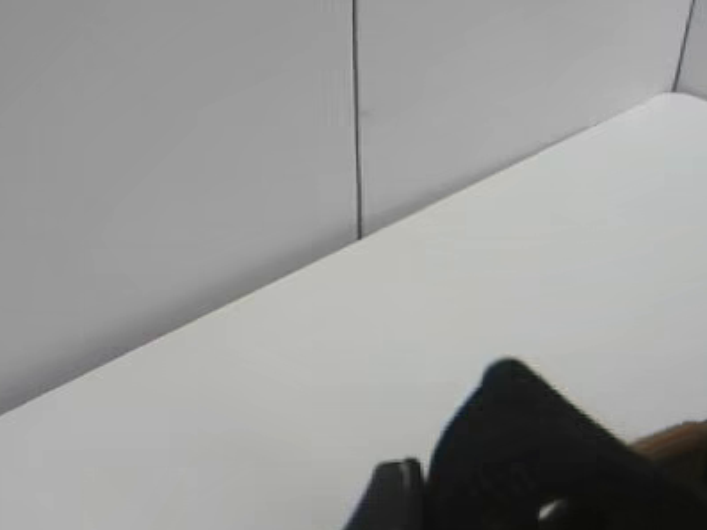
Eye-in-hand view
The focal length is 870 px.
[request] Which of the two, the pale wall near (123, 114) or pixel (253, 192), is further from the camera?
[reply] pixel (253, 192)
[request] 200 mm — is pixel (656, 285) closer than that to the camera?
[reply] no
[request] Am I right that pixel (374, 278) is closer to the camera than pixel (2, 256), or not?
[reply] no
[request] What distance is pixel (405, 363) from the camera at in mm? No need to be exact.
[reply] 439 mm
